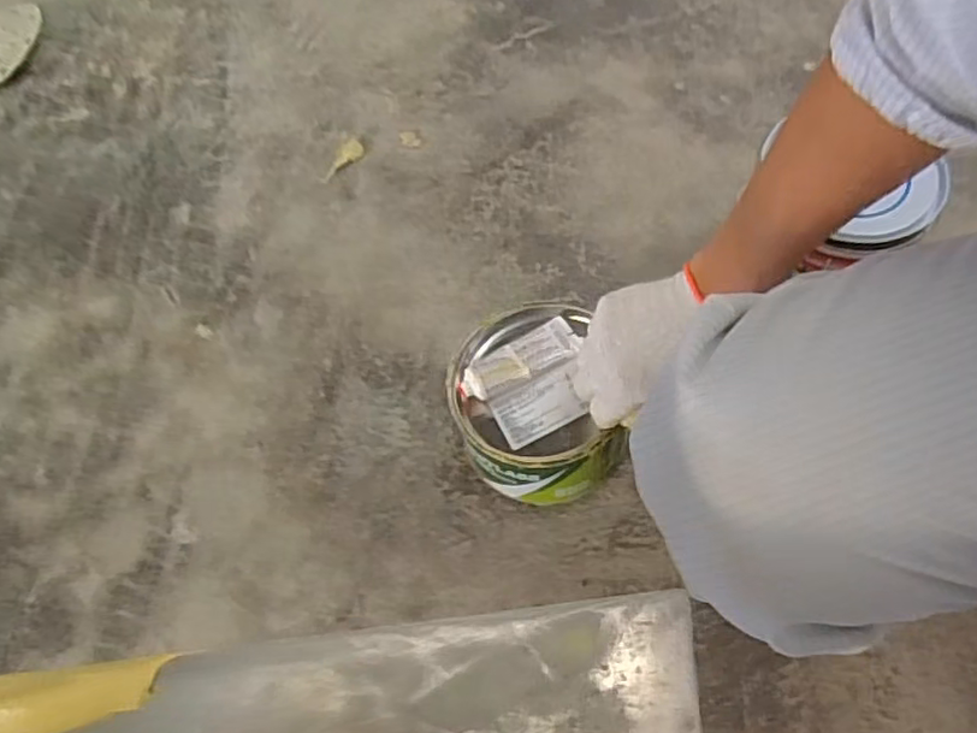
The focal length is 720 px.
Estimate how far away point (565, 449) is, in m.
0.587
